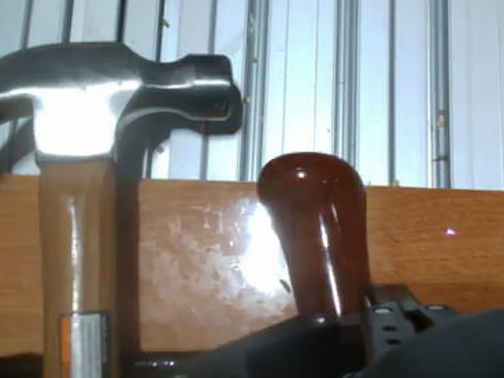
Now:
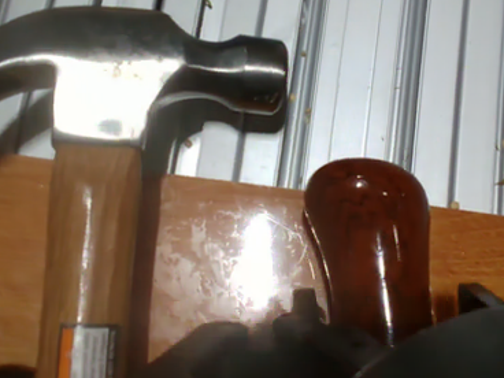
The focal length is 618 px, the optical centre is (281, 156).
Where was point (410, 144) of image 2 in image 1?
[353, 132]
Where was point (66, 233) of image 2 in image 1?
[56, 239]
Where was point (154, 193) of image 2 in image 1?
[132, 197]
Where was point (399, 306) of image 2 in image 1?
[341, 274]
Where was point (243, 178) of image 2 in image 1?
[209, 176]
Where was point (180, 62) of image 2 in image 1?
[138, 83]
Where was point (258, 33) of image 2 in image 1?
[210, 46]
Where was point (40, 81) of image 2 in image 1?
[21, 111]
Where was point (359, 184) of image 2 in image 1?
[300, 175]
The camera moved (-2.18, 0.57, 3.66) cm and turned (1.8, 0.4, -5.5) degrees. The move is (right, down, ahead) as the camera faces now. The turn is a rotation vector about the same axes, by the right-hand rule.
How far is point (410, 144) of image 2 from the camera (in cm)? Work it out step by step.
In image 1: (353, 132)
Lens distortion: small
Corrected for the turn = (353, 132) rotated by (-1.8, -0.4, 5.5) degrees = (350, 158)
Parallax in x = 350 - 410 = -60 px
Pixels from centre = 350 - 281 = 69 px
Depth = (focal length × move right - pixels from centre × move ahead) / parallax = (618 × (-2.18) - 69 × 3.66) / (-60) = (-1347.24 - 252.54) / (-60) = -1599.78 / (-60) = 26.7 cm
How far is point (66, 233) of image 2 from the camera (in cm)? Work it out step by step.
In image 1: (56, 239)
Lens distortion: small
Corrected for the turn = (56, 239) rotated by (-1.8, -0.4, 5.5) degrees = (42, 237)
Parallax in x = 42 - 66 = -24 px
Pixels from centre = 42 - 281 = -239 px
Depth = (focal length × move right - pixels from centre × move ahead) / parallax = (618 × (-2.18) - (-239) × 3.66) / (-24) = (-1347.24 - (-874.74)) / (-24) = -472.5 / (-24) = 19.7 cm
